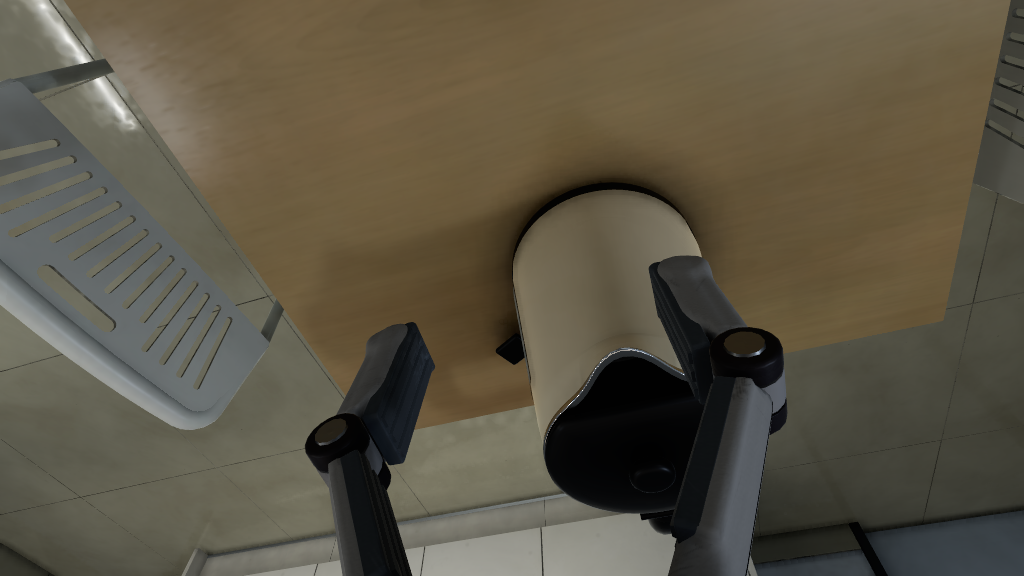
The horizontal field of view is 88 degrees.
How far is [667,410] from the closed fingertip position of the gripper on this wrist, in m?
0.174

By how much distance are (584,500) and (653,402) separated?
8.9cm

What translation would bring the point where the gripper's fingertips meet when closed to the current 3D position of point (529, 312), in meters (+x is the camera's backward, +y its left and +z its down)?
(-0.243, -0.007, 0.004)

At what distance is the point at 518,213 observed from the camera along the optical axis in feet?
1.437

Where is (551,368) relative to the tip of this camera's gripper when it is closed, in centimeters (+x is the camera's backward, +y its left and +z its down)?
(-18.7, -1.8, 3.5)

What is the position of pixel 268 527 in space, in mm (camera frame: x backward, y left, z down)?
(-2096, 962, 947)

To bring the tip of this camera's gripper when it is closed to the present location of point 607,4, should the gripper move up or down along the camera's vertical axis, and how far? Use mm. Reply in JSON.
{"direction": "up", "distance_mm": 199}

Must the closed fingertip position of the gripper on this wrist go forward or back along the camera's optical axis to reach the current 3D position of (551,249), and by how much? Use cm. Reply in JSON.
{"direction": "forward", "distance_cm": 25.3}

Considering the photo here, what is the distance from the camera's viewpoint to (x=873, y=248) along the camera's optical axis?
0.456 meters

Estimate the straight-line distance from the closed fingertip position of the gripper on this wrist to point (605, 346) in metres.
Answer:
0.163

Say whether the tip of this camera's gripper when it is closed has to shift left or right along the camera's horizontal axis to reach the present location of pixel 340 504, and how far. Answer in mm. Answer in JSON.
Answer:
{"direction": "left", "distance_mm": 35}

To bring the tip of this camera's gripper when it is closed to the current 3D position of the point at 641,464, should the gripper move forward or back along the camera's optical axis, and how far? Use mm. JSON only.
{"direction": "forward", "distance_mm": 144}

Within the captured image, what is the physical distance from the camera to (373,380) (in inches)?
4.69

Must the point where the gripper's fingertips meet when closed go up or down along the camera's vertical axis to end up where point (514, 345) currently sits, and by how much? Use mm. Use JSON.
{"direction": "down", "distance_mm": 40}

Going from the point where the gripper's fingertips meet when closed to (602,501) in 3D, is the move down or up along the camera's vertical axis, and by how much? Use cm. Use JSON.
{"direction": "down", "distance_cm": 11.7}

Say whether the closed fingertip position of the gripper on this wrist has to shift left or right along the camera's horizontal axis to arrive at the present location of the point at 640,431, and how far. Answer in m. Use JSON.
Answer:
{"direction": "right", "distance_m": 0.063}

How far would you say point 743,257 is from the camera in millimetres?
462

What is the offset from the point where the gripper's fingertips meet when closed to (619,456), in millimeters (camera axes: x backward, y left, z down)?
(-164, -54, 80)

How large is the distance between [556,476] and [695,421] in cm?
8.8

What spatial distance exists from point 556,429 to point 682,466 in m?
0.075
